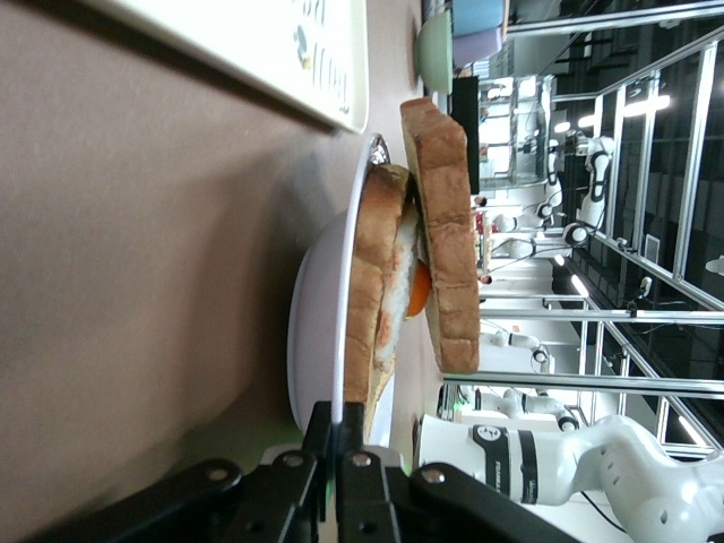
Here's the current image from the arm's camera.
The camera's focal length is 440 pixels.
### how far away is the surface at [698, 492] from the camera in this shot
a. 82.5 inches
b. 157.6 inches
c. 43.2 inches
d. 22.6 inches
d.

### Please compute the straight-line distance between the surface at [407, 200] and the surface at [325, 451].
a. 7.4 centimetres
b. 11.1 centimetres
b.

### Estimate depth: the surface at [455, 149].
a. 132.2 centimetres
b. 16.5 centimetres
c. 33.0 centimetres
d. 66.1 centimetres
b.

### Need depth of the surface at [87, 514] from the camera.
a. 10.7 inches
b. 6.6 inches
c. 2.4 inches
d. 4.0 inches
d.

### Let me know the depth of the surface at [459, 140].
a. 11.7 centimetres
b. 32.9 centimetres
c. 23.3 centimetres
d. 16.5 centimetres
d.

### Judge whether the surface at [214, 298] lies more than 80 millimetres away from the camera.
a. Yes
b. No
a.

